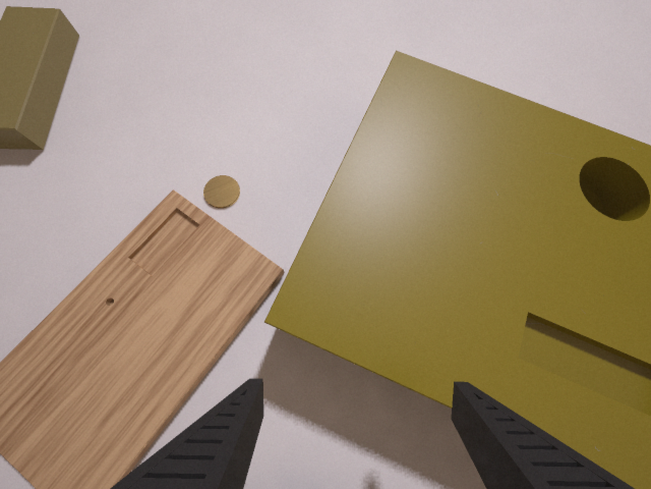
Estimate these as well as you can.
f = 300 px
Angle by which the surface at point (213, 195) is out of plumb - 90°
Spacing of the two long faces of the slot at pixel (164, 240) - 1.8 cm
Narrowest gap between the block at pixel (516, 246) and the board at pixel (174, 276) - 1.0 cm
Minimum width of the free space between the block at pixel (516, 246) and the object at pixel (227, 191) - 5.8 cm
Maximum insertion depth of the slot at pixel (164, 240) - 0.3 cm
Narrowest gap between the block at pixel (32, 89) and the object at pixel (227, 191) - 10.9 cm
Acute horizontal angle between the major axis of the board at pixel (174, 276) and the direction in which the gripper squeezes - 55°
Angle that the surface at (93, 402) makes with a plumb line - 90°
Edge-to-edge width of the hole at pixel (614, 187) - 3.6 cm
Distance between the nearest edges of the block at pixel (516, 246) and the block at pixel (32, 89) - 18.8 cm
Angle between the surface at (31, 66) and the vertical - 89°
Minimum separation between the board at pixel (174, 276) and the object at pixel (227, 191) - 0.7 cm
